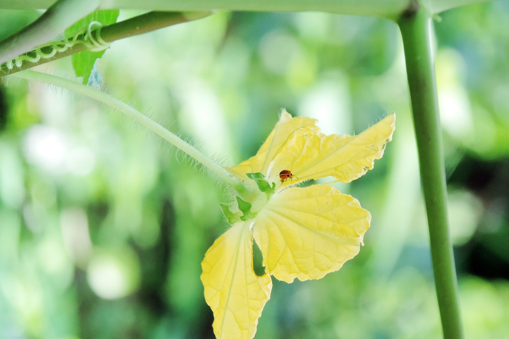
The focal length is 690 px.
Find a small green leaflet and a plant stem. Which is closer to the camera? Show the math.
Small green leaflet: at (87, 56), depth ~ 27.2 cm
Plant stem: at (136, 119), depth ~ 24.0 cm
Compare the depths: 24.0 < 27.2
Closer: plant stem
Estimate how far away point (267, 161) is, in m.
0.28
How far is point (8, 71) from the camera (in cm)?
22.6
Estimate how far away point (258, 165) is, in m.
0.29
